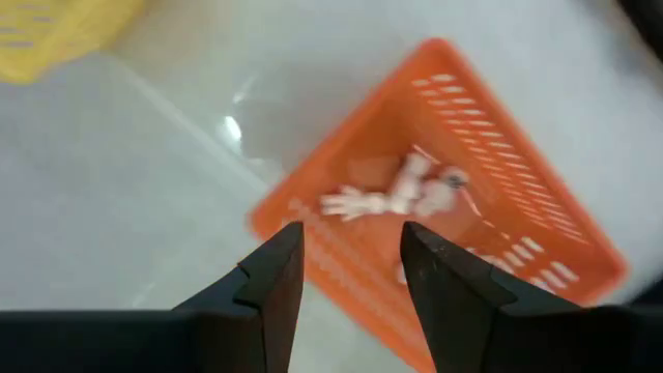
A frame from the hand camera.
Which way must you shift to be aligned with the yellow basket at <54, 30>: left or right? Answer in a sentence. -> That's left.
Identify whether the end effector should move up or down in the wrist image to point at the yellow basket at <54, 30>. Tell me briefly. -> Up, in the camera frame.
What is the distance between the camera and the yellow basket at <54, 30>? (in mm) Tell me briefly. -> Roughly 124 mm.
